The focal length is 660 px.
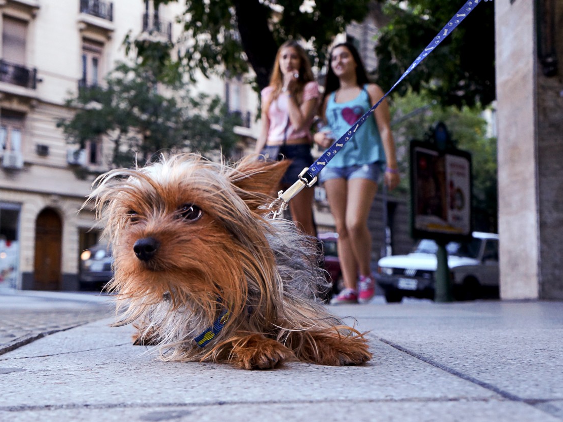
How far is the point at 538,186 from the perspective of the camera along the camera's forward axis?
6851 mm

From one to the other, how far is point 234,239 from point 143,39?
33.4 ft

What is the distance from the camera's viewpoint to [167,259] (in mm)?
2239

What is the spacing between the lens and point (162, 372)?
2194 mm

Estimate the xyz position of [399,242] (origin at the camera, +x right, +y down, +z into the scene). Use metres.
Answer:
(6.60, 1.79, 36.96)

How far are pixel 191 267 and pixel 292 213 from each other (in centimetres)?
373

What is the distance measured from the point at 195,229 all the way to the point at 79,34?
2607 centimetres

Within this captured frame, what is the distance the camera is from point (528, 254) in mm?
6944

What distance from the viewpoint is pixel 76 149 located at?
25448 mm

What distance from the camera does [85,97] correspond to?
2382 centimetres

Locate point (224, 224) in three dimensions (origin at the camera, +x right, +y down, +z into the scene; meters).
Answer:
(-0.21, 0.05, 2.41)

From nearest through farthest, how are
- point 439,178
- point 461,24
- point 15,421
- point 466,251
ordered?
point 15,421 < point 439,178 < point 461,24 < point 466,251

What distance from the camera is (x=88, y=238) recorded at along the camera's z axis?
26.3 metres

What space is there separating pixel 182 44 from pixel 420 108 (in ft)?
40.9

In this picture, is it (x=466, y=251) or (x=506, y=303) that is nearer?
(x=506, y=303)

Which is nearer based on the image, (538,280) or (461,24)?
(538,280)

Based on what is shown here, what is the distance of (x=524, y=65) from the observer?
7104 millimetres

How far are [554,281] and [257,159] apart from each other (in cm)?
489

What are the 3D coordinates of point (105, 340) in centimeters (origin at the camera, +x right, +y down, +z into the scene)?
(-95, 70, 353)

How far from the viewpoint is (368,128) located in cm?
614

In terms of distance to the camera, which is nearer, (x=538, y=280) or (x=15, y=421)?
(x=15, y=421)

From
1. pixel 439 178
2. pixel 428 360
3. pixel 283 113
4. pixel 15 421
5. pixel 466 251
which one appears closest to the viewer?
pixel 15 421

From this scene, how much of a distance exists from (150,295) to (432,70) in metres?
9.68
